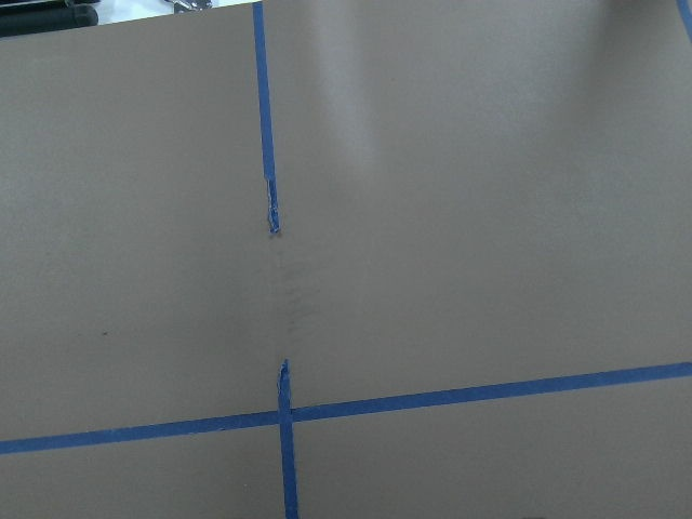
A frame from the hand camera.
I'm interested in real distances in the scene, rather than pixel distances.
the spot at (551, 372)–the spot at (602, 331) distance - 51 mm
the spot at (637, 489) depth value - 347 mm
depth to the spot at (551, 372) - 375 mm
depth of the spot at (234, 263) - 422 mm
